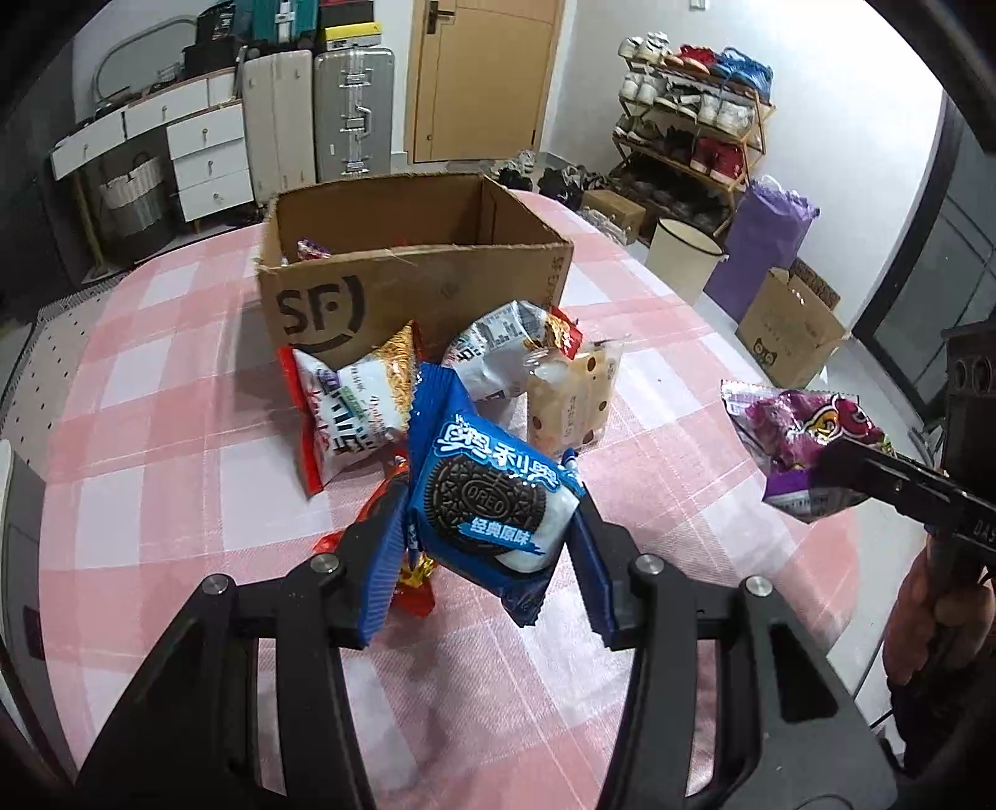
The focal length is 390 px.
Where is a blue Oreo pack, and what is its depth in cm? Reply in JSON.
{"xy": [492, 507], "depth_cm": 10.2}
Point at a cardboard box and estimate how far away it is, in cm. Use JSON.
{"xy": [437, 251], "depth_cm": 24.4}
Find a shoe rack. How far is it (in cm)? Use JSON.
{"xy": [752, 141], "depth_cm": 117.2}
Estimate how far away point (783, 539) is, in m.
0.26
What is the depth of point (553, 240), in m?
0.30
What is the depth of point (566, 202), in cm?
183.2
